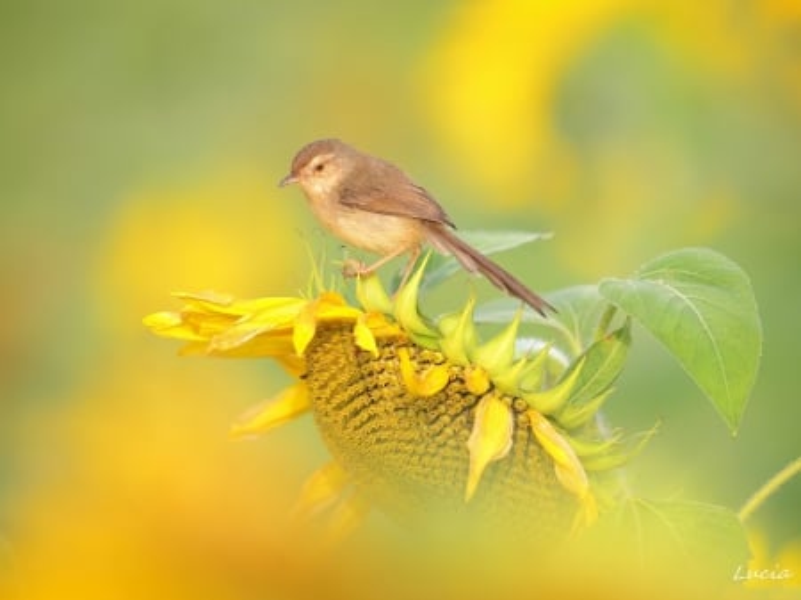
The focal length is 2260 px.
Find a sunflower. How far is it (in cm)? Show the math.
Pixel: (422, 406)
Endpoints: (148, 317), (618, 463)
Size in pixels = √((618 − 148)² + (463 − 317)²) = 492 px
Physical size ≈ 17.9 cm
Depth = focal length × physical size / size in pixels = 2260 × 17.9 / 492 = 82.2 cm
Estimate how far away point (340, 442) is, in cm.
84.2
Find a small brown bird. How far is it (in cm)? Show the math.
Pixel: (385, 210)
Endpoints: (296, 157), (552, 307)
Size in pixels = √((552 − 296)² + (307 − 157)²) = 297 px
Physical size ≈ 13.1 cm
Depth = focal length × physical size / size in pixels = 2260 × 13.1 / 297 = 99.7 cm
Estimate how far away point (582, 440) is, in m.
0.817
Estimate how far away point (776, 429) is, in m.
1.059
